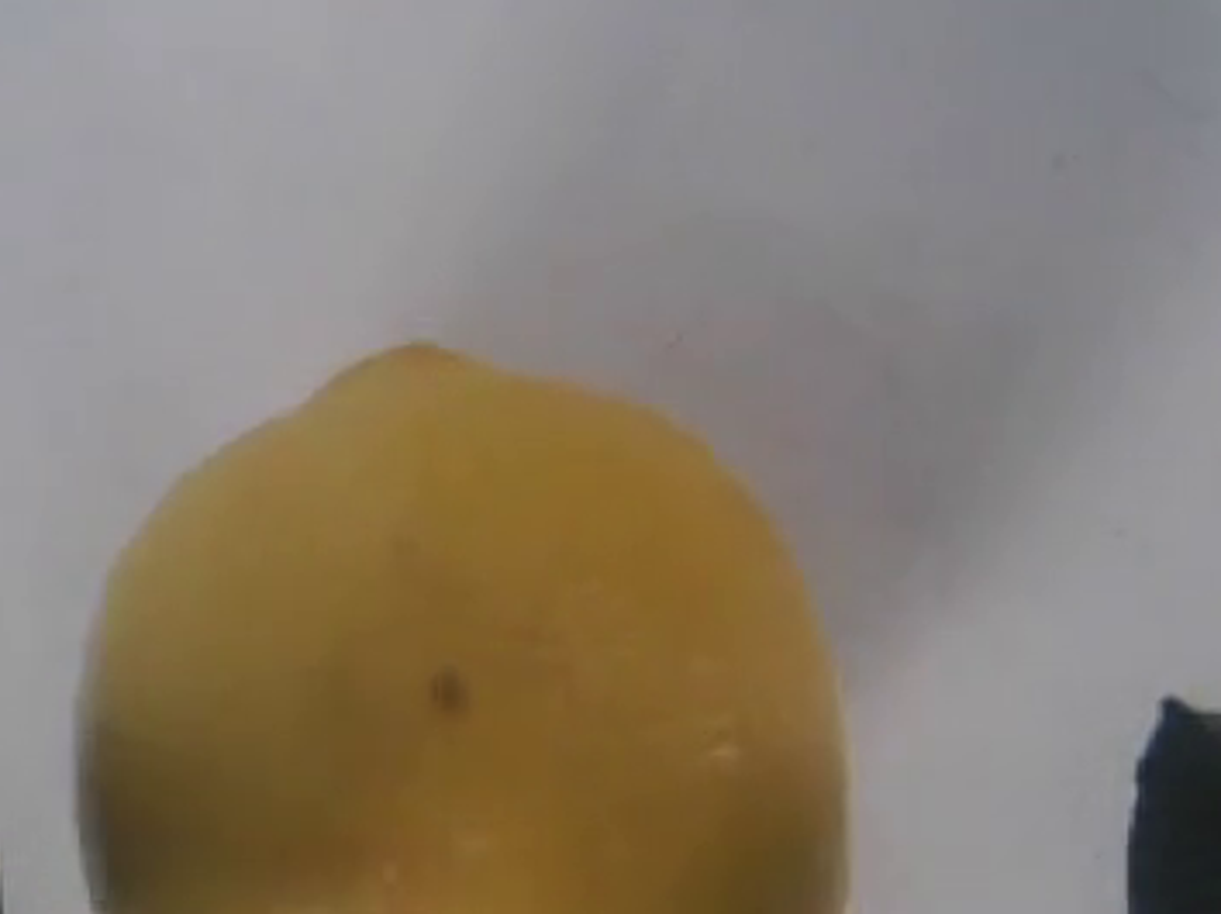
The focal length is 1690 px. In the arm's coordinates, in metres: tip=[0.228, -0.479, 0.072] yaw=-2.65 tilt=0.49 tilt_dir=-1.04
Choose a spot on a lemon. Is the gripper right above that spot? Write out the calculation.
Lemon: pixel (467, 770)
Going straight down, the gripper lands at: (565, 834)
Error right in the picture ≈ -0.006 m
Error up in the picture ≈ 0.006 m
Picture right, in the arm's axes = (cos(yaw), sin(yaw)) = (cos(-2.65), sin(-2.65)) = (-0.882, -0.472)
Picture up, in the arm's axes = (-sin(yaw), cos(yaw)) = (0.472, -0.882)
Move = error right × picture right + error up × picture up = -0.006 × (-0.882, -0.472) + 0.006 × (0.472, -0.882) = (0.008, -0.002) m
New position = tip + move = (0.228, -0.479) + (0.008, -0.002) = (0.236, -0.481) m
Distance to move = √(0.008² + (-0.002)²) = 0.008 m
Lined up (within 0.02 m)? 0.008 < 0.02, so yes
